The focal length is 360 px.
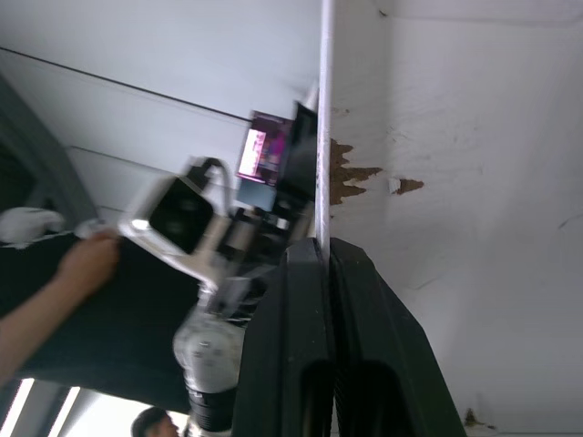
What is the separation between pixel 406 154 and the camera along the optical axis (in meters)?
0.124

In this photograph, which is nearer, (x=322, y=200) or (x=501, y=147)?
(x=322, y=200)

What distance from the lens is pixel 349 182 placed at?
0.398ft

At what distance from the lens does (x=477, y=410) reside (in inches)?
4.77

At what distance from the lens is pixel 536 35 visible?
13.3 centimetres

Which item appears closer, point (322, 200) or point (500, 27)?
point (322, 200)

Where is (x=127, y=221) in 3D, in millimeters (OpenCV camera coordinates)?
(-93, 2, 210)

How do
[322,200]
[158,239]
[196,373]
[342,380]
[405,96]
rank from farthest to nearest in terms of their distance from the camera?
[196,373], [158,239], [405,96], [322,200], [342,380]

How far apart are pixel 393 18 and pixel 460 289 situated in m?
0.099

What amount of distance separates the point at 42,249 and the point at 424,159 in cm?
101.1

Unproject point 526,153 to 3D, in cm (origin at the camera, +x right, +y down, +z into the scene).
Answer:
(8.7, -2.4, 12.9)

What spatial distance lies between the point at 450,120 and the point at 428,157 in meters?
0.017

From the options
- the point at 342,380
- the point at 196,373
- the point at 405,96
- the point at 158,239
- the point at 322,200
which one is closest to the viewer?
the point at 342,380

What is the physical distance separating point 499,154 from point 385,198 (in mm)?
46

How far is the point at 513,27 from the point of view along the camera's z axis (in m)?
0.133

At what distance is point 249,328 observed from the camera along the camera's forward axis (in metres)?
0.068

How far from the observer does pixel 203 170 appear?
0.240 m

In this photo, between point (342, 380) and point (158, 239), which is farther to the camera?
point (158, 239)

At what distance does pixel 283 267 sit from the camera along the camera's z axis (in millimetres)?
81

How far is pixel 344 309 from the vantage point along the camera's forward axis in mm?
68

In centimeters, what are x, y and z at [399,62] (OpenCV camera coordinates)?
(4.0, -5.6, 12.7)

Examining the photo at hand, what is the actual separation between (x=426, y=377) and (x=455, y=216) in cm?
7.8

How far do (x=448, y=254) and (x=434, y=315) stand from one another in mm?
21
